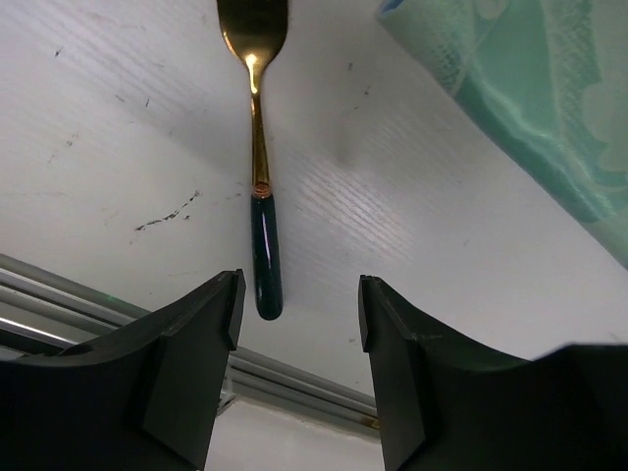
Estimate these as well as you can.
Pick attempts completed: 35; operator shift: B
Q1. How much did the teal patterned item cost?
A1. The photo can't tell us how much the teal patterned item cost.

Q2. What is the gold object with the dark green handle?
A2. A piece of cutlery

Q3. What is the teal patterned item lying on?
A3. The teal patterned item is lying on a scuffed white surface.

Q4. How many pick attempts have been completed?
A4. 35 pick attempts have been completed.

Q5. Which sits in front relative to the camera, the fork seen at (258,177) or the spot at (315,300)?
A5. fork seen at (258,177)

